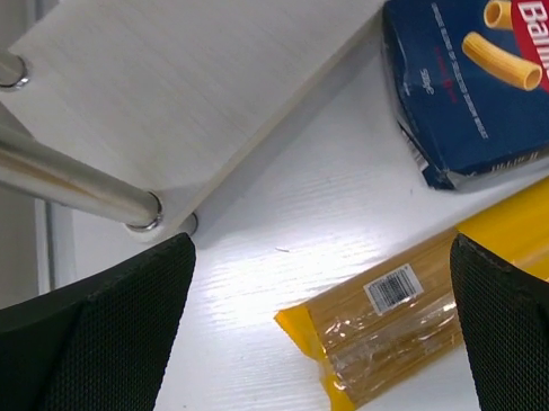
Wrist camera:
If a tool sits on the left side of the silver post at pixel 67,181 in the camera's view and pushes it sideways, will the silver post at pixel 67,181 move away from the gripper?
no

To hold on to the blue box at pixel 540,52 for as long as possible while panning, which way should the camera go, right or left?
right

Which side of centre, left or right, is the only one the part of the blue box at pixel 540,52 is present in?
right

